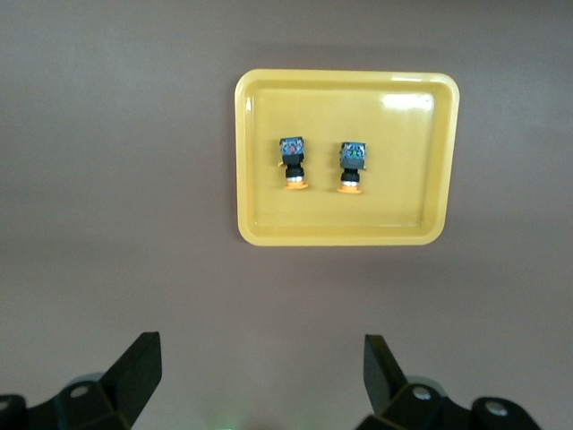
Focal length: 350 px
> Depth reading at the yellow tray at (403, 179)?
56.8 cm.
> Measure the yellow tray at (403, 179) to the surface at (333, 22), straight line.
26.3 cm.
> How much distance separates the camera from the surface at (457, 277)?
61.0 cm.
